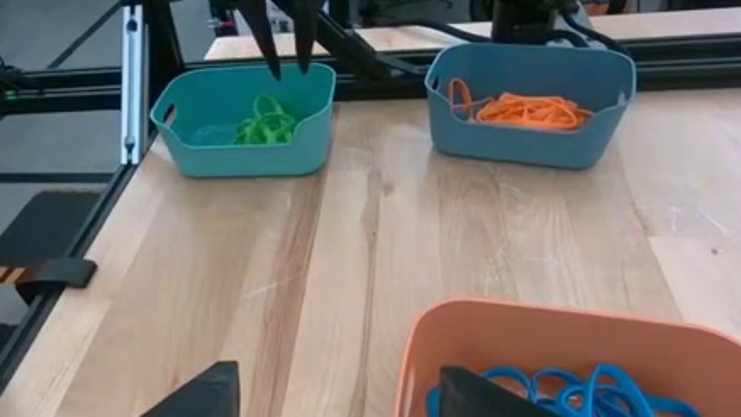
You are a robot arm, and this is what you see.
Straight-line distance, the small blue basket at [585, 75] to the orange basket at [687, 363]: 29.7 cm.
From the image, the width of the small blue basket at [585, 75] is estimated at 14.1 cm.
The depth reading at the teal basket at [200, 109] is 53.0 cm.
